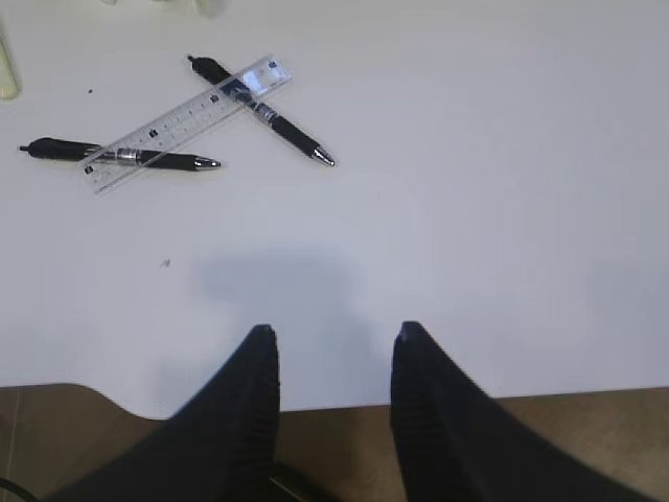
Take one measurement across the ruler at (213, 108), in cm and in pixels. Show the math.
True size ≈ 15.9 cm
Edges: (86, 180), (284, 69)
Size in the image = √((284 − 86)² + (180 − 69)²) = 227 px
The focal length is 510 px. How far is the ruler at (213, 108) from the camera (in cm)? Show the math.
Distance = focal length × true size ÷ size in the image = 510 × 15.9 ÷ 227 = 35.7 cm
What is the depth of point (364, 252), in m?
0.33
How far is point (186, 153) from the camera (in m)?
0.37
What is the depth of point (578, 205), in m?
0.33
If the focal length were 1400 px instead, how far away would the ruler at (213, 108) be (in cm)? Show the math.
Distance = focal length × true size ÷ size in the image = 1400 × 15.9 ÷ 227 = 98.1 cm
